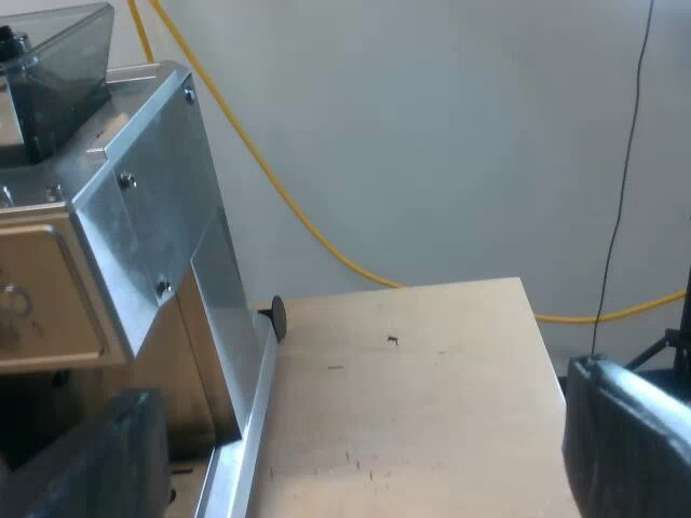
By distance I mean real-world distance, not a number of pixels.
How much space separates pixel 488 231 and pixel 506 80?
0.883 feet

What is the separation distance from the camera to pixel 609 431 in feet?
0.316

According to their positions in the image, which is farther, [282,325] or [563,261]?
[563,261]

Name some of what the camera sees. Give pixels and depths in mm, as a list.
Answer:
- bare wooden table (432, 389): 650 mm

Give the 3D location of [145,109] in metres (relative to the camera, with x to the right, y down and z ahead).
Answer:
(-0.132, -0.102, 0.419)

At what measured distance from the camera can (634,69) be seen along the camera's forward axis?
1.028 meters

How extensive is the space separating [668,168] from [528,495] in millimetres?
772

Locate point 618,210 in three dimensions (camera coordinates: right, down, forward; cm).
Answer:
(45.4, -10.4, 114.8)

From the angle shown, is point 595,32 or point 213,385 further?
point 595,32

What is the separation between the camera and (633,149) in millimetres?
1092

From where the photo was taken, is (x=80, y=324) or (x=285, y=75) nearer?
(x=80, y=324)

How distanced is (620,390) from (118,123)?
36.3 centimetres

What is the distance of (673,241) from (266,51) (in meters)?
0.772

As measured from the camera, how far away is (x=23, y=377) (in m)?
0.510

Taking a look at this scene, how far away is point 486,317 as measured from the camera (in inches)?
29.02

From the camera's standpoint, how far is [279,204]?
120.5 centimetres

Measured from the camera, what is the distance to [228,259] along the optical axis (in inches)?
22.42

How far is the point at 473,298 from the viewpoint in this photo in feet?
2.533
